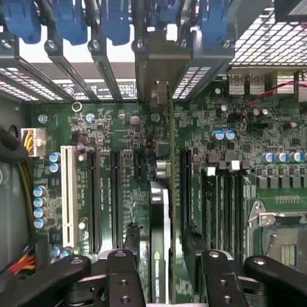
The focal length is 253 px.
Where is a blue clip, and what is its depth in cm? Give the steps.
Position in the image: (116, 19)
Edge pixels: (101, 23), (129, 22)
Apparent size = √((129 - 101)² + (23 - 22)²) = 28 px
Real size ≈ 1.1 cm
Depth = focal length · real size / apparent size = 253 · 1.1 / 28 = 9.9 cm
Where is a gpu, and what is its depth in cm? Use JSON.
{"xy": [159, 218], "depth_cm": 15.6}
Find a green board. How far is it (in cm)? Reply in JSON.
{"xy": [279, 128], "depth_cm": 23.0}
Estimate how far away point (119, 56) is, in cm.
12.3
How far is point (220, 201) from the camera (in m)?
0.23
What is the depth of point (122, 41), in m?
0.11
